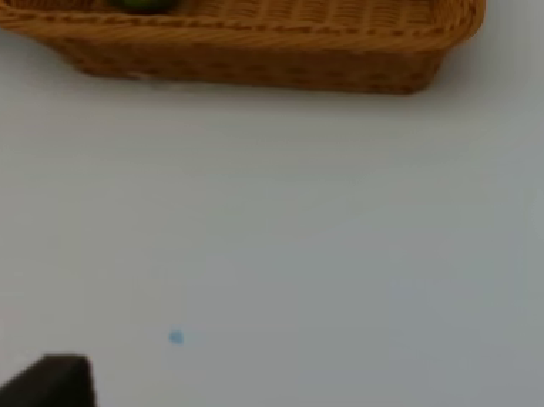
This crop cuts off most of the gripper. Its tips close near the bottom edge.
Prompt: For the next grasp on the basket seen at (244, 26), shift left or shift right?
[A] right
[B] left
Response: B

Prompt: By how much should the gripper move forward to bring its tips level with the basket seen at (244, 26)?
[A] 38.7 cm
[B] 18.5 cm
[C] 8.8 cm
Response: A

